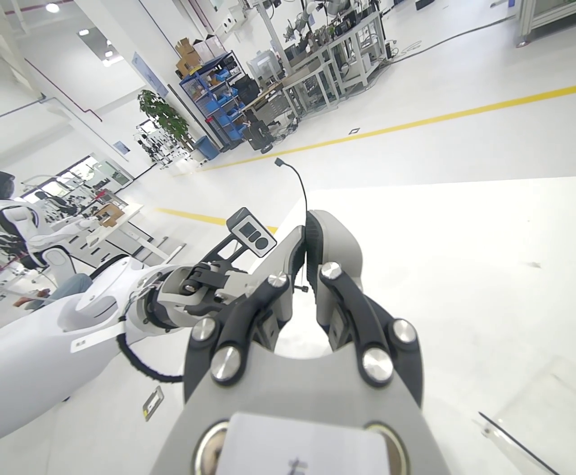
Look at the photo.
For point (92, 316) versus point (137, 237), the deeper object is point (137, 237).
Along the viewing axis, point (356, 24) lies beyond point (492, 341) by 2.91m.
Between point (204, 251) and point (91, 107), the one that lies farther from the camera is point (91, 107).
